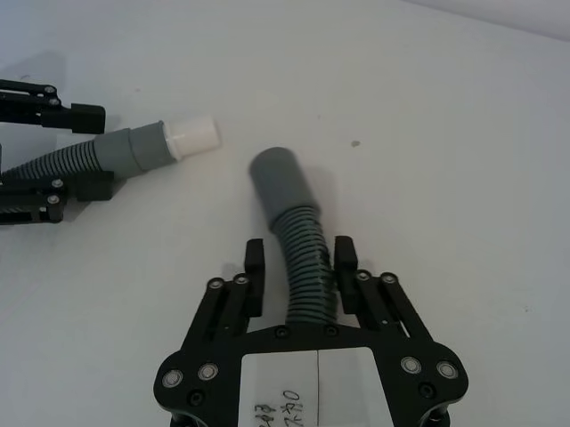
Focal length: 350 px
Query: How much distance separates the camera from pixel (85,244), in m? Return JSON.
Result: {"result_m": 0.194}
Query: Is pixel (516,246) more than 0.09 metres from where the picture was taken? Return JSON.
Result: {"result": true}
Query: Determine whether pixel (159,284) is positioned at a distance of less than 0.1 metres from the camera. Return JSON.
Result: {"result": false}
